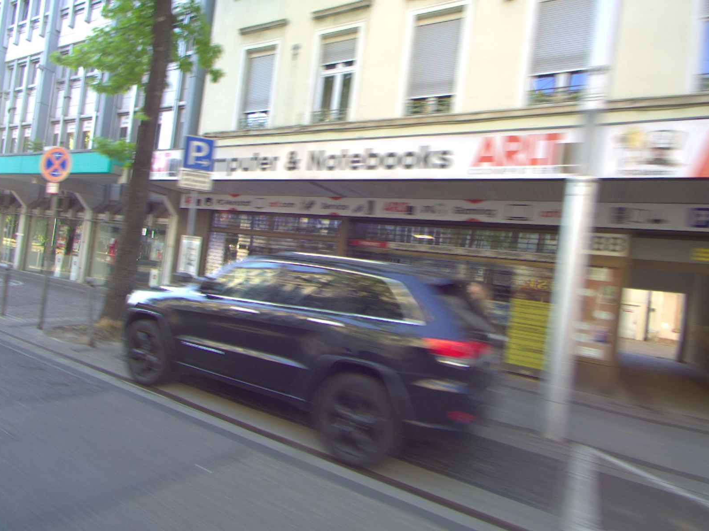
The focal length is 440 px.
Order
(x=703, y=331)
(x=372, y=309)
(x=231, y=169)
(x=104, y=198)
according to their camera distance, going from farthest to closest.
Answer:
(x=104, y=198) → (x=703, y=331) → (x=231, y=169) → (x=372, y=309)

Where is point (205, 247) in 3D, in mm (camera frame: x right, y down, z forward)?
(-4268, -502, 12380)

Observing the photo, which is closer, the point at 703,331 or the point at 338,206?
the point at 338,206

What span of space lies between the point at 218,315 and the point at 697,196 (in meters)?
7.15

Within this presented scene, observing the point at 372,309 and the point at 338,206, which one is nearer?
the point at 372,309

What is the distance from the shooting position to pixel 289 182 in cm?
927

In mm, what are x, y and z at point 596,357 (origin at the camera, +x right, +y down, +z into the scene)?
(4203, 1546, 7761)

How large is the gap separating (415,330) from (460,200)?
230 inches

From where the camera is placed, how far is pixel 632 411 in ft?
22.4

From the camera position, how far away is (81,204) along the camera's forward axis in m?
15.4

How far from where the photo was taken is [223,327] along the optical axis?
446cm

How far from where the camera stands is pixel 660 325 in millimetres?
27159

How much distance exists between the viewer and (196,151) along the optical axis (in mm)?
7980

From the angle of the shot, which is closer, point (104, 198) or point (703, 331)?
point (703, 331)

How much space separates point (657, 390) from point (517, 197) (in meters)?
5.05

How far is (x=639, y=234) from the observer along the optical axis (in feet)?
25.7

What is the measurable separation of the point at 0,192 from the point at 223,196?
14893 mm

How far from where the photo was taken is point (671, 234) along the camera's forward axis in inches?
297

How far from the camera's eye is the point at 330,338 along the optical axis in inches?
153

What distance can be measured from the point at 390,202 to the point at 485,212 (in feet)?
6.79

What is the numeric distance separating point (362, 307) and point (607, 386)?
5676mm

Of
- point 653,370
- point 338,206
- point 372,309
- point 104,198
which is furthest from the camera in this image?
point 104,198

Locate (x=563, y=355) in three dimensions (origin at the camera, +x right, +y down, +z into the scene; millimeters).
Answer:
(2393, 991, 5094)
